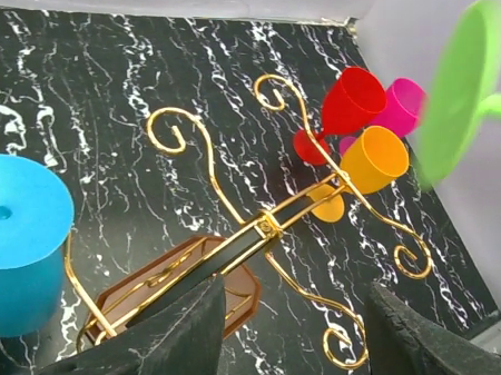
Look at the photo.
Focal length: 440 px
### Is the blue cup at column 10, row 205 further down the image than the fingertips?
No.

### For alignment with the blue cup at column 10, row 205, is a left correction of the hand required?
Yes.

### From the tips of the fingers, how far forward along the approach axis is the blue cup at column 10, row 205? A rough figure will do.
Around 98 millimeters.

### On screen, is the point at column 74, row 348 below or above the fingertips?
Below.

